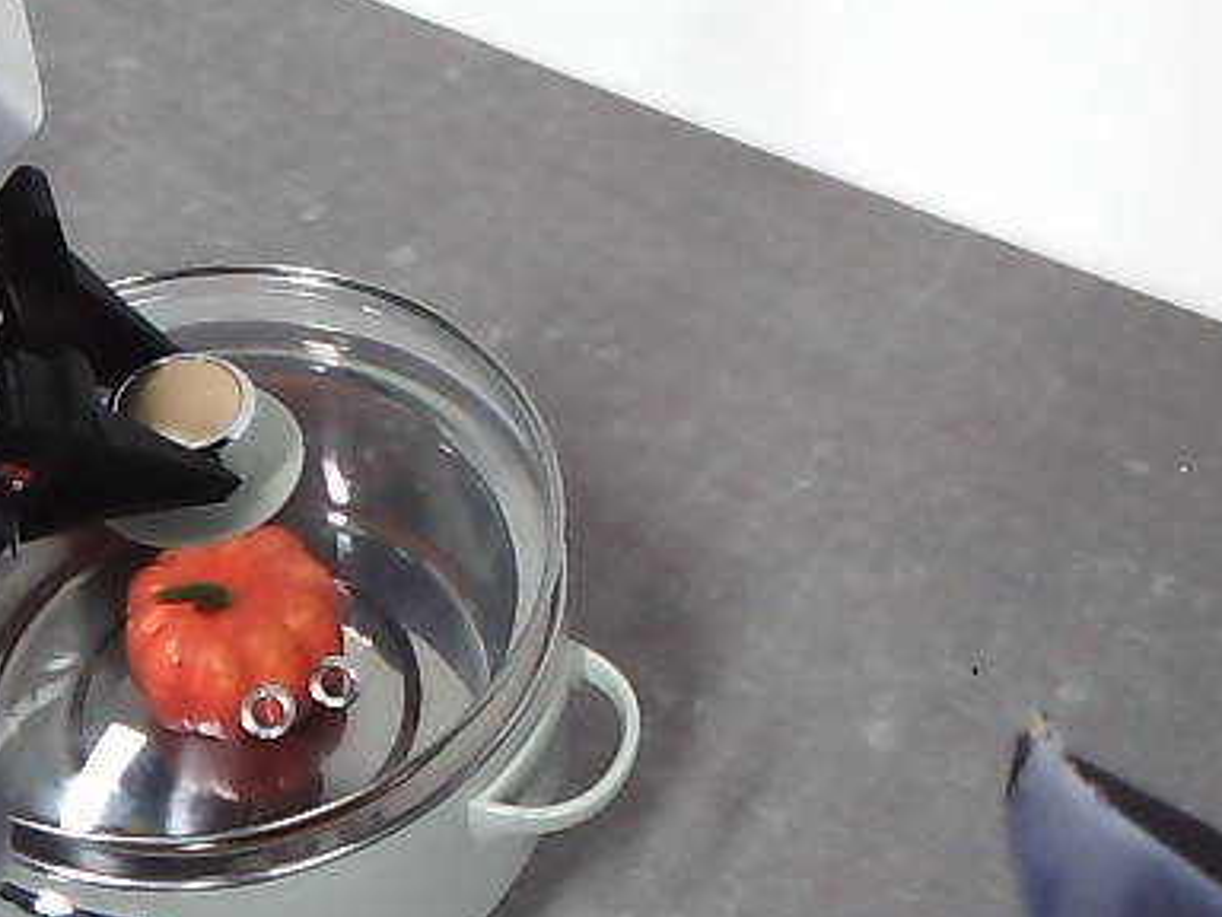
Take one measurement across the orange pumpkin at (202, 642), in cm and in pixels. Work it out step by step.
Physical span ≈ 7.7 cm
Opposite edges: (128, 661), (338, 609)
Apparent span = √((338 − 128)² + (661 − 609)²) = 216 px
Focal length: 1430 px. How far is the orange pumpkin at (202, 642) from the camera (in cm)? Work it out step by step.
Distance = focal length × physical span / apparent span = 1430 × 7.7 / 216 = 51.0 cm
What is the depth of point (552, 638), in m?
0.473
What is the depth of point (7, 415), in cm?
38.8
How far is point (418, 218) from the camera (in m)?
0.815
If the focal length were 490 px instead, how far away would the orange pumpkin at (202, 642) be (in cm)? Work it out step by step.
Distance = focal length × physical span / apparent span = 490 × 7.7 / 216 = 17.5 cm
